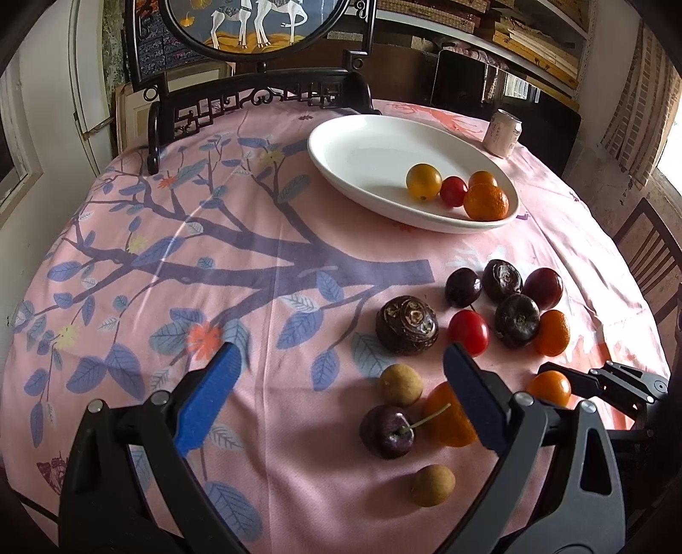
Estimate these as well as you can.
Checking the surface at (476, 138) against the surface at (448, 116), the farther from the camera turns out to be the surface at (448, 116).
In this image, the depth of the surface at (242, 414) is roughly 0.123 m.
Of the surface at (547, 154) and the surface at (288, 363), the one farther from the camera is the surface at (547, 154).
The surface at (200, 159) lies at roughly 0.292 m from the camera.
Looking through the camera, the surface at (362, 183) is about 0.261 m away.
The actual distance between the surface at (288, 363) and the surface at (200, 159) is close to 0.294 m.
